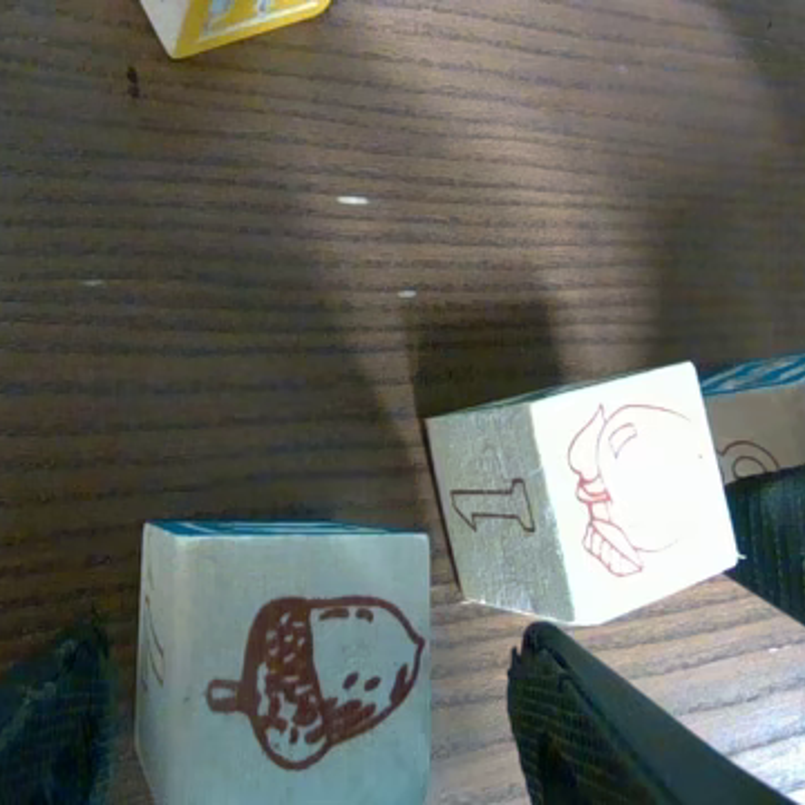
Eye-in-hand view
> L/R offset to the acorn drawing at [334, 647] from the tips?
Right: 3 mm
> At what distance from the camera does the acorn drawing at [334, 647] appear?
79 mm
